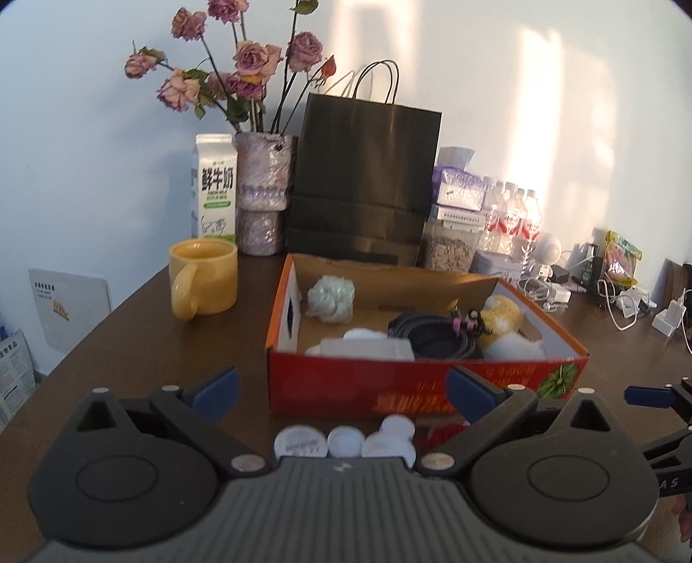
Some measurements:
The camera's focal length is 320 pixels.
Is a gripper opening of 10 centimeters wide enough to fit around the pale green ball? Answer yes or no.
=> yes
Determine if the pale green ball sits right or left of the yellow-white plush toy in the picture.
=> left
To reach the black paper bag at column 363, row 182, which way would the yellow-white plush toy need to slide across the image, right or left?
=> left
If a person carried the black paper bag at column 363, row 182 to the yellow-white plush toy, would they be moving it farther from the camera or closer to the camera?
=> closer
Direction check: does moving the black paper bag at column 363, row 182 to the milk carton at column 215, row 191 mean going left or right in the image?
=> left
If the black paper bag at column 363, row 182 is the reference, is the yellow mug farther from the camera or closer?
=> closer
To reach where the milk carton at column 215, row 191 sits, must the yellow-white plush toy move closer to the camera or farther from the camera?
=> farther
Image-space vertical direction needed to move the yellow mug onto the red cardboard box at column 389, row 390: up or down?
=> down
